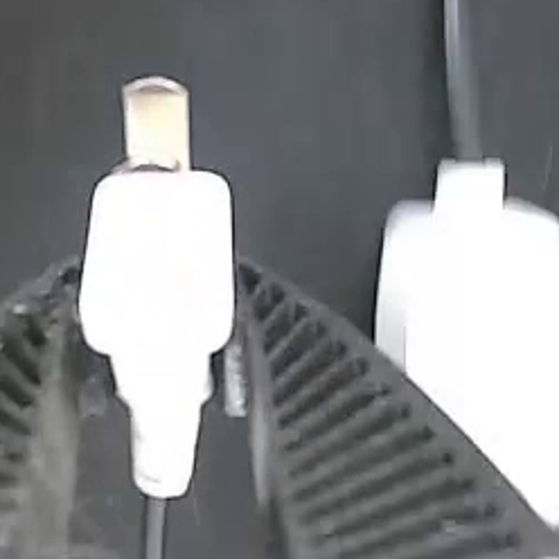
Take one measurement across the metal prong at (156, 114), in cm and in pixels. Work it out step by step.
True size ≈ 1.0 cm
Edges: (156, 77), (156, 165)
Size in the image = 165 - 77 = 88 px
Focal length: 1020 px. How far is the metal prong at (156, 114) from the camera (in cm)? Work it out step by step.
Depth = focal length * true size / size in the image = 1020 * 1.0 / 88 = 11.6 cm
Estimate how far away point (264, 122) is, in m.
0.177
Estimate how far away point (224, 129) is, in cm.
17.6
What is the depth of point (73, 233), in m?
0.173
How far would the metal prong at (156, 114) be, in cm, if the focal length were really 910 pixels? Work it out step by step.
Depth = focal length * true size / size in the image = 910 * 1.0 / 88 = 10.3 cm
